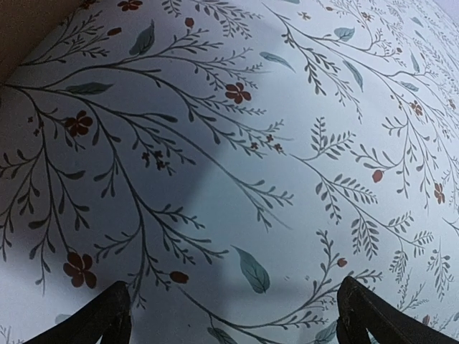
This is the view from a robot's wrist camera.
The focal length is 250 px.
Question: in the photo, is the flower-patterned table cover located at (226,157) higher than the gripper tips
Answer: Yes.

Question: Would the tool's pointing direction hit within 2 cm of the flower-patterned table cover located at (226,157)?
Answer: No.

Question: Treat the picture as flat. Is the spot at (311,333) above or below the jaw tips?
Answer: Below.

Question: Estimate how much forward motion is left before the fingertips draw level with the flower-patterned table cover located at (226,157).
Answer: Roughly 50 mm.

